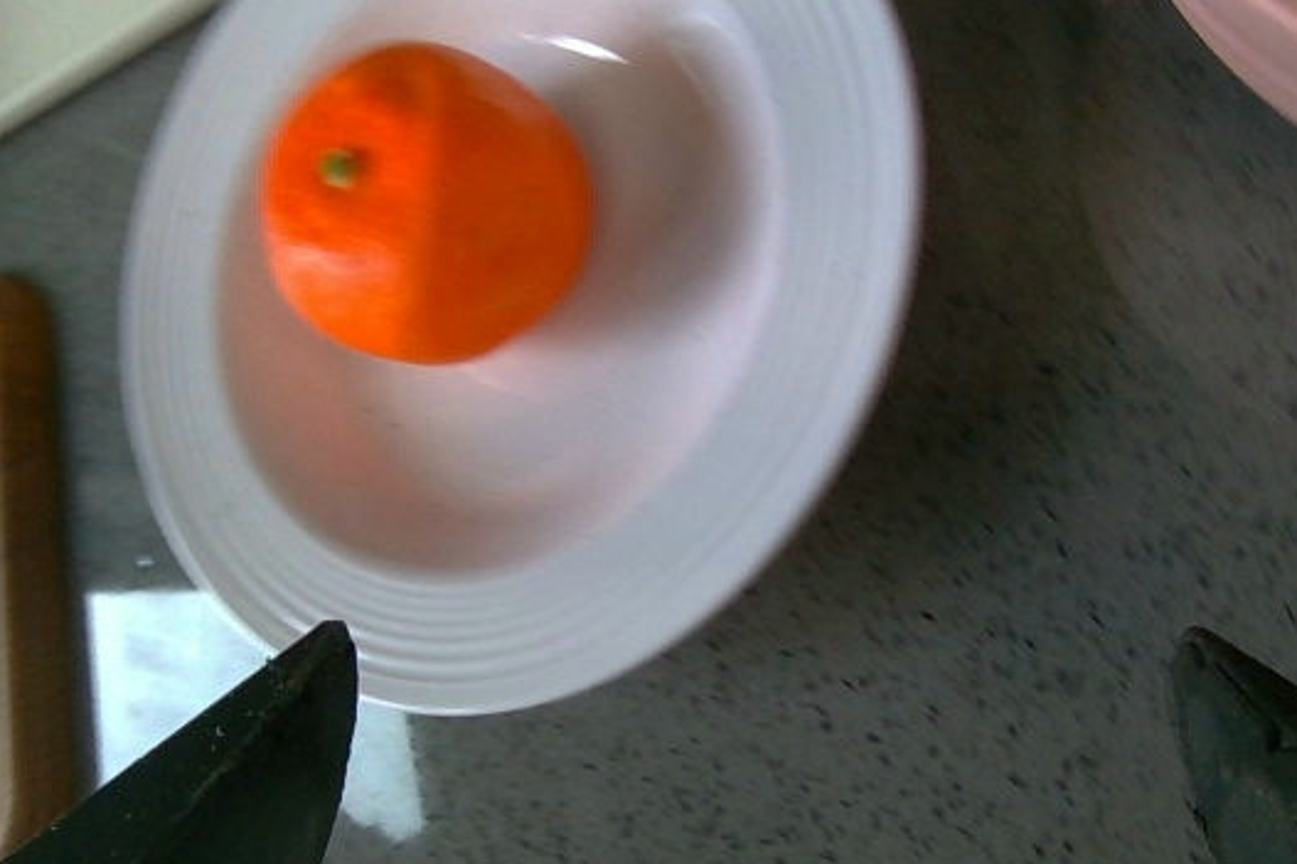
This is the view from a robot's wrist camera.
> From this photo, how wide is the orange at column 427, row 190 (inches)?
Approximately 2.8 in
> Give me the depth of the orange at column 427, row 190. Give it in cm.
Approximately 20.0 cm
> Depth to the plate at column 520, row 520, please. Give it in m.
Approximately 0.234 m
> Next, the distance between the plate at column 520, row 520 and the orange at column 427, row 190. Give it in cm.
Approximately 7.9 cm
